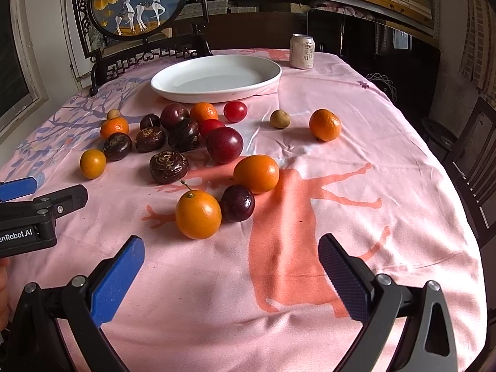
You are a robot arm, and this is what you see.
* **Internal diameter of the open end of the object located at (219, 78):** 9.7 inches
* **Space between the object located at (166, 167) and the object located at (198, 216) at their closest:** 2.2 inches
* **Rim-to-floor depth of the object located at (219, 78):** 1.2 inches
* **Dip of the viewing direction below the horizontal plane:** 49 deg
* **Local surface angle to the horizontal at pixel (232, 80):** 1 deg
